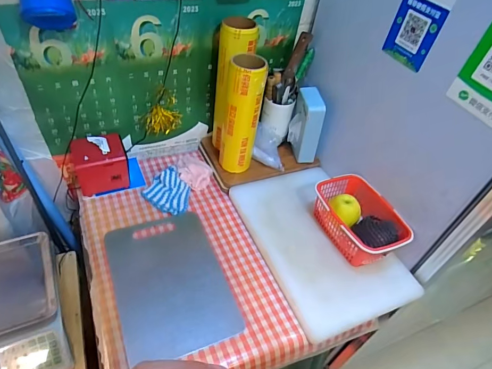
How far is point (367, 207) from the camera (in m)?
0.811
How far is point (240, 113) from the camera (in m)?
0.863
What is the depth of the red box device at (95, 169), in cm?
92.2
